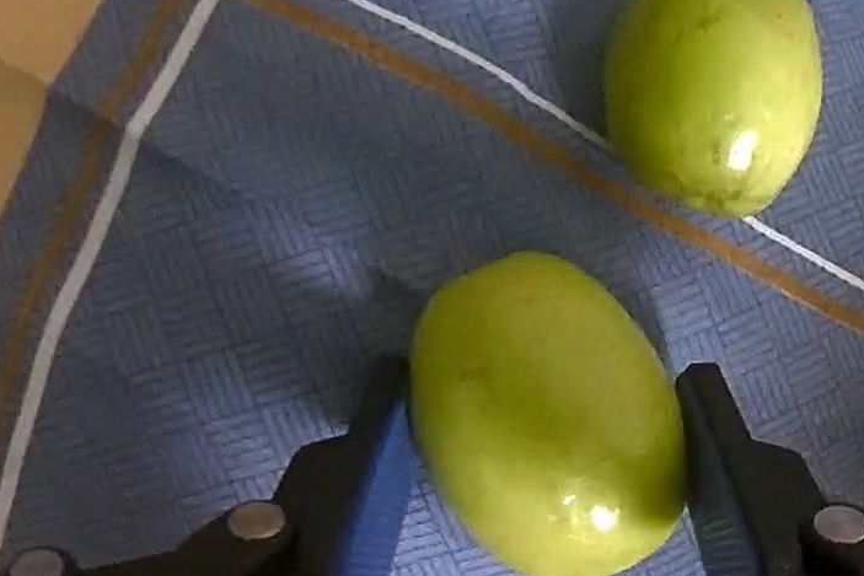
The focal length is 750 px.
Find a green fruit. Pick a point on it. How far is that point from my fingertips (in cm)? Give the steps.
Where the fingertips would meet: pixel (534, 375), depth ≈ 13.1 cm
Green fruit: pixel (542, 404), depth ≈ 9.4 cm
Ahead = object depth - fingertip depth = 9.4 - 13.1 = -3.7 cm
Right of the fingertips ≈ 0.1 cm
Down from the fingertips ≈ -0.6 cm
Distance = √(ahead² + right² + down²) = √((-3.7)² + 0.1² + (-0.6)²) = 3.7 cm
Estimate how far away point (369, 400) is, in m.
0.102
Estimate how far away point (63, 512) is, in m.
0.104
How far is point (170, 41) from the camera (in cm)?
12.4
